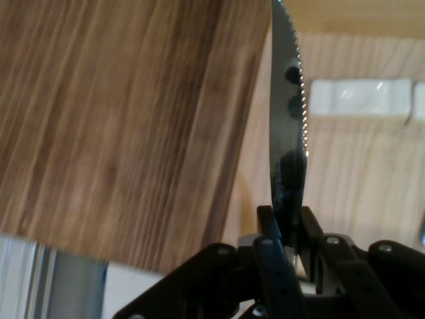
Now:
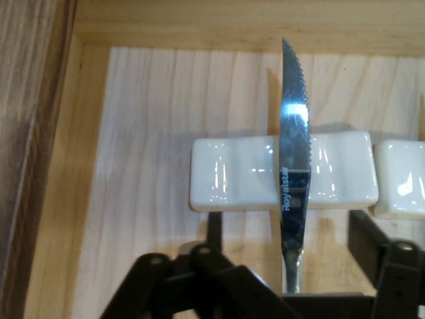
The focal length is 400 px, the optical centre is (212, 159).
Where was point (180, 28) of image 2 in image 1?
[309, 22]
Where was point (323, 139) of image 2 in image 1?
[382, 83]
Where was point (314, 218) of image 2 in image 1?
[374, 126]
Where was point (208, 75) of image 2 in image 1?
[320, 49]
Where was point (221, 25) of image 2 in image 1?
[332, 21]
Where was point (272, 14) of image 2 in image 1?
[360, 16]
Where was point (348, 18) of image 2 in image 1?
[401, 19]
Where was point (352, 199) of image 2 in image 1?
[395, 113]
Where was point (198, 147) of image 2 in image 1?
[313, 85]
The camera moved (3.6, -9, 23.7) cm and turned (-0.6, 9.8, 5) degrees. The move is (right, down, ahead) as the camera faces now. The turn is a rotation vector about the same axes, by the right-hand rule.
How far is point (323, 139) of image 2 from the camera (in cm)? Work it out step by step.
Same point in image 1: (382, 83)
Lens distortion: small
With the camera's turn undone = (382, 83) rotated by (0.6, -9.8, -5) degrees = (299, 72)
Shift in y = 72 − 139 = -67 px
Pixels from centre = 72 − 159 = -87 px
Depth = (focal length × move down − pixels from centre × move ahead) ÷ shift = (400 × (-9) − (-87) × 23.7) ÷ (-67) = (-3600 − (-2061.9)) ÷ (-67) = -1538.1 ÷ (-67) = 23.0 cm
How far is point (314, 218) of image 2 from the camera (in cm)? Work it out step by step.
Same point in image 1: (374, 126)
Lens distortion: small
With the camera's turn undone = (374, 126) rotated by (0.6, -9.8, -5) degrees = (296, 113)
Shift in y = 113 − 218 = -105 px
Pixels from centre = 113 − 159 = -46 px
Depth = (focal length × move down − pixels from centre × move ahead) ÷ shift = (400 × (-9) − (-46) × 23.7) ÷ (-105) = (-3600 − (-1090.2)) ÷ (-105) = -2509.8 ÷ (-105) = 23.9 cm
